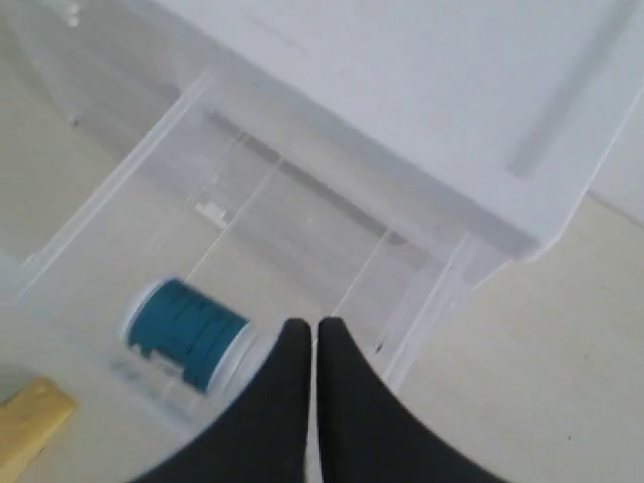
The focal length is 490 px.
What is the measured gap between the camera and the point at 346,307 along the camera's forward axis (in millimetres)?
402

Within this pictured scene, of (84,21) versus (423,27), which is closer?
(423,27)

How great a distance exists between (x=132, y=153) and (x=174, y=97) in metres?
0.16

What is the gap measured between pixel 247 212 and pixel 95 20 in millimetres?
152

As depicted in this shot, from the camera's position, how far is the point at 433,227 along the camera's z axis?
0.24 m

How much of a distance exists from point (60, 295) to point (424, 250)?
0.932 feet

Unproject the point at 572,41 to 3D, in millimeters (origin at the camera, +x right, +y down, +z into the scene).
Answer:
(110, -79, 219)

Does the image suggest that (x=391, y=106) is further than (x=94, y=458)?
No

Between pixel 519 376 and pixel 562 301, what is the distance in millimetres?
80

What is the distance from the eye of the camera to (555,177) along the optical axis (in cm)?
18.4

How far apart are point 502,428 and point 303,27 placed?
0.32 metres

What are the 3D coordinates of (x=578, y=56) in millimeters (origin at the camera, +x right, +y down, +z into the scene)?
(111, -71, 215)

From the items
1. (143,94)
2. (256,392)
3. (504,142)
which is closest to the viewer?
(256,392)

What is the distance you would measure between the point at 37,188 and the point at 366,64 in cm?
33.9

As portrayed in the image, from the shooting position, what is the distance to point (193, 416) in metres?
0.35

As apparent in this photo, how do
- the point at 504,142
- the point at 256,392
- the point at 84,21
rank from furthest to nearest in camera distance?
the point at 84,21 → the point at 504,142 → the point at 256,392

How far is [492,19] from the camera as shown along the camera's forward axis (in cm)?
22.2

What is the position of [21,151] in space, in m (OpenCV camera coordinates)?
(-0.259, -0.061, 0.435)

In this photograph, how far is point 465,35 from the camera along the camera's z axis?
0.706ft

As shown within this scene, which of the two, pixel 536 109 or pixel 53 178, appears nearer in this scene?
pixel 536 109

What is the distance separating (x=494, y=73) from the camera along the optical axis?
8.12 inches

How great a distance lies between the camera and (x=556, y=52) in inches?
8.49

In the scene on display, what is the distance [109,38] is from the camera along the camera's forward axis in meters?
0.28
